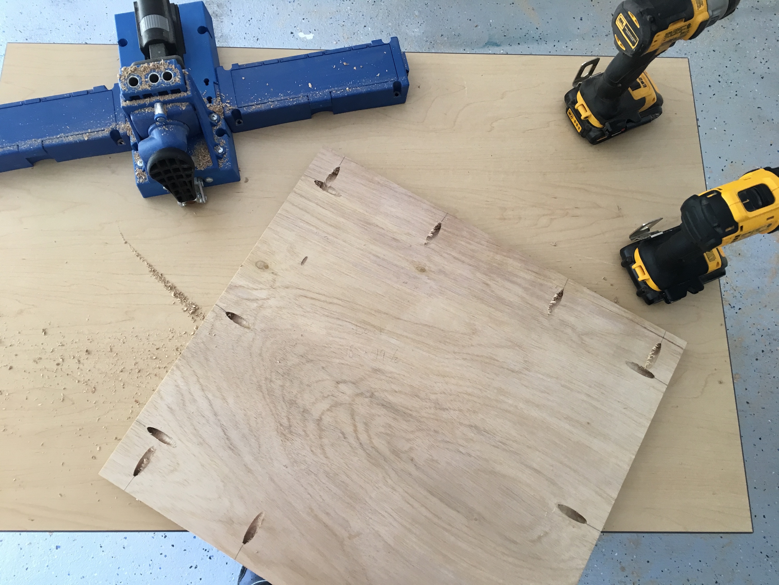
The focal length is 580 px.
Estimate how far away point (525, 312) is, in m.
0.59
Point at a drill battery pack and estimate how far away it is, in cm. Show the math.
Pixel: (667, 280)
Endpoints: (622, 267), (724, 274)
Apparent size = sqrt((724 - 622)^2 + (274 - 267)^2) = 102 px
Physical size ≈ 10.8 cm
Distance from the camera = focal length * physical size / apparent size = 580 * 10.8 / 102 = 61.4 cm
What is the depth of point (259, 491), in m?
0.54
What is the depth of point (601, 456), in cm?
55.9
